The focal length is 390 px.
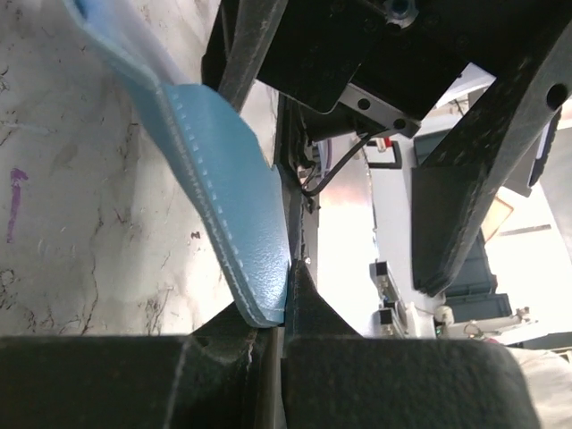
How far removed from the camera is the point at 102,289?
0.164 m

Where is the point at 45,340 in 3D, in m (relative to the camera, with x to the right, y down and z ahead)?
(-0.021, 0.011, 0.035)

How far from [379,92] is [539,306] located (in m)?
2.710

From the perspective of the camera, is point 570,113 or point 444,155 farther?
point 570,113

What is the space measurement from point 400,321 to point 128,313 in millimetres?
810

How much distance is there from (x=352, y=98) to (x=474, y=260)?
2.439 metres

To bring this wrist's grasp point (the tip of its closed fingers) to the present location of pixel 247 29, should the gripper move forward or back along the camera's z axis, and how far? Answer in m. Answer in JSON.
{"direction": "back", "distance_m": 0.036}

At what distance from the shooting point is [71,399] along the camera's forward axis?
1.23 inches

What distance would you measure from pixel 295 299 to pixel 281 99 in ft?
1.256

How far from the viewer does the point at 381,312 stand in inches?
30.93

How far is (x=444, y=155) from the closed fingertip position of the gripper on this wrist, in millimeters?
79

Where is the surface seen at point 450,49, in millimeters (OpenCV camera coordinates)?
(65, -66, 151)

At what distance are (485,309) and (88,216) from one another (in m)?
2.383

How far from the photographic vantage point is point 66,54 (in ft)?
0.557

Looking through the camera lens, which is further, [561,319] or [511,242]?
[511,242]

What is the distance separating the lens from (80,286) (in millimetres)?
154

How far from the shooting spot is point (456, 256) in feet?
0.408

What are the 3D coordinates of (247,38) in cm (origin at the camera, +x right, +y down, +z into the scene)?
(-1.1, -5.1, 11.2)

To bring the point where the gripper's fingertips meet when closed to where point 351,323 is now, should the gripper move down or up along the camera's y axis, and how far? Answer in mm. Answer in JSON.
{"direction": "down", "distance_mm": 136}

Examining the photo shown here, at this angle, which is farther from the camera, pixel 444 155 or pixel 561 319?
pixel 561 319

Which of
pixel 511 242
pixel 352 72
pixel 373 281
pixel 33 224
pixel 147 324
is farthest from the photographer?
pixel 511 242

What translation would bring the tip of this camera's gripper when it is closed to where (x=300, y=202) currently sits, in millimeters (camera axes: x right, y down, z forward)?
(17, -34, 273)

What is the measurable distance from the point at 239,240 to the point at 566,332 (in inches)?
110.12

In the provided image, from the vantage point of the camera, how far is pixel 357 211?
2.521ft

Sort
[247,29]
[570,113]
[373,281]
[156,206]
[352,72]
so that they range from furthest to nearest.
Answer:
[570,113] → [373,281] → [156,206] → [352,72] → [247,29]

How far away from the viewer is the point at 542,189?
259.7 cm

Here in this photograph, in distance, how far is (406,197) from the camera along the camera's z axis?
2581 millimetres
